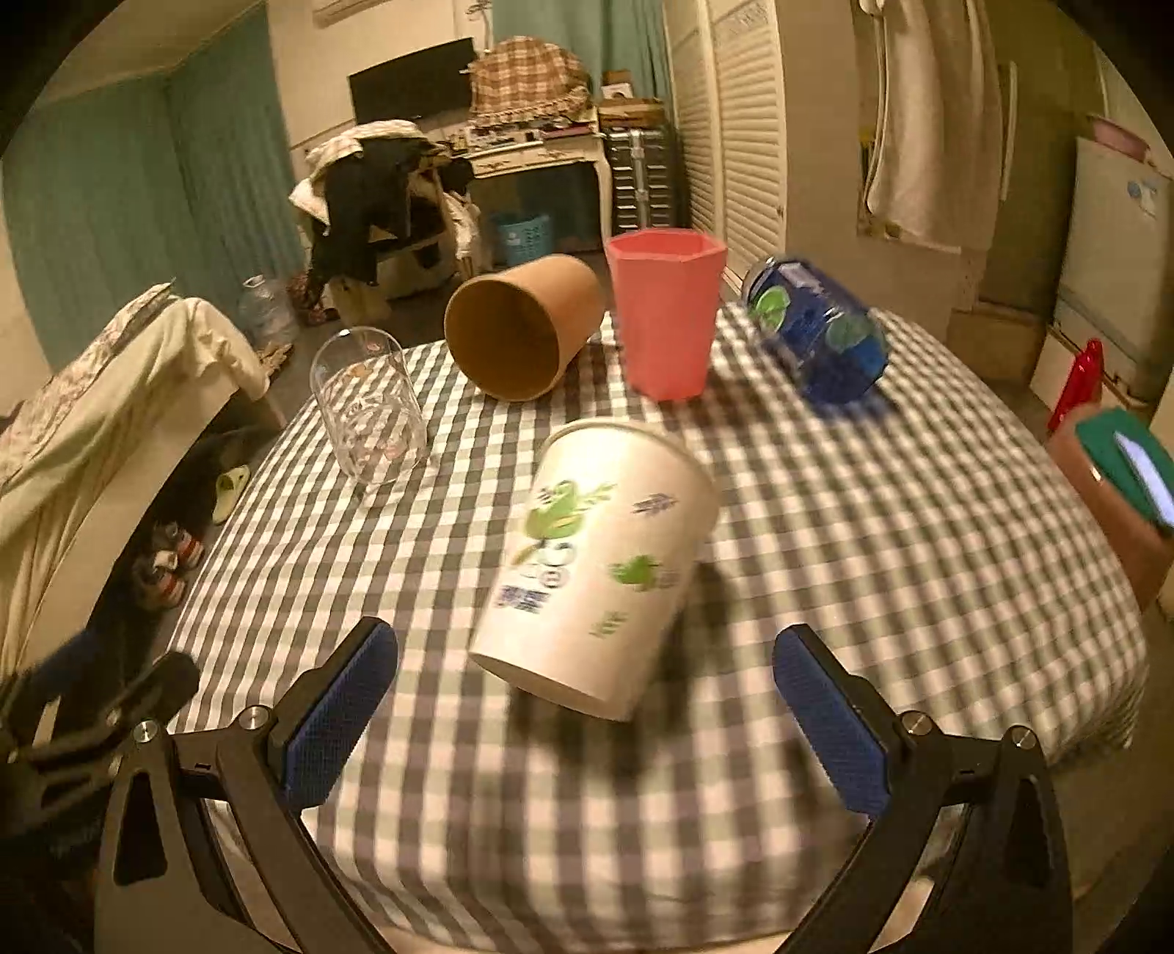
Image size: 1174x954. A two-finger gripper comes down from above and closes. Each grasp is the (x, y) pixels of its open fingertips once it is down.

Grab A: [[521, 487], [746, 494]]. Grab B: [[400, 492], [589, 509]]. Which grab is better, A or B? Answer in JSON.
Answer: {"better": "A", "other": "finger_hits_object"}

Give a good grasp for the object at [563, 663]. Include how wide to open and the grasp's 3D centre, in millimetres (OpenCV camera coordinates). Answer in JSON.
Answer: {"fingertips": [[492, 558], [720, 603]], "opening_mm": 76, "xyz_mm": [3, 28, 138]}

